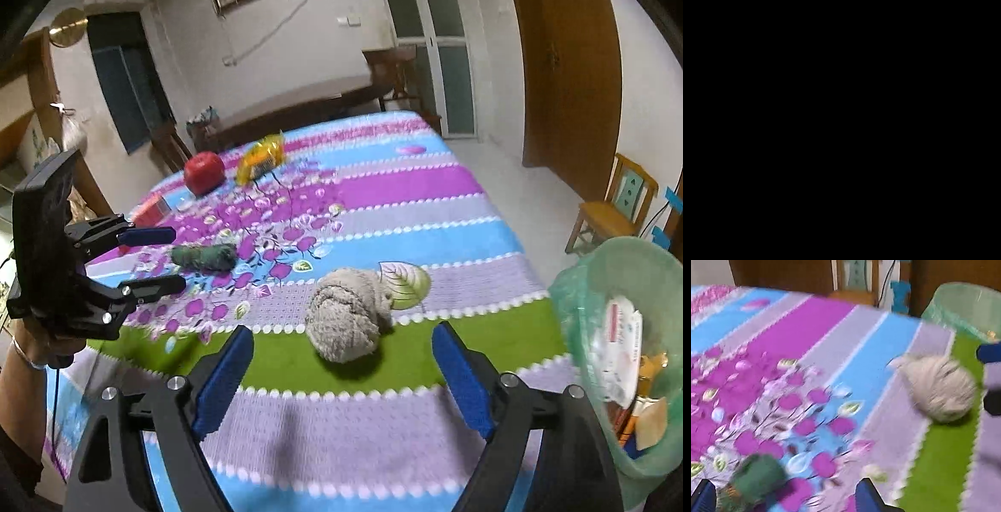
**Verify: the grey wad located at 939,386 has smaller depth from the camera than the tablecloth located at 811,327. True or false?**
true

**For this image, determine the depth of the spot at 745,353. (Unit: centimetres)**
26.2 cm

**is the green-lined trash bin located at 983,306 closer than 30 cm to the camera
True or false?**
false

**Which of the two, the spot at 857,288 or the spot at 742,277, is further from the camera?**
the spot at 742,277

**depth from camera for the spot at 857,342
(Unit: centimetres)**
27.7 cm

**What is the distance between the camera and the spot at 713,377 in centimetres?**
23.3 cm

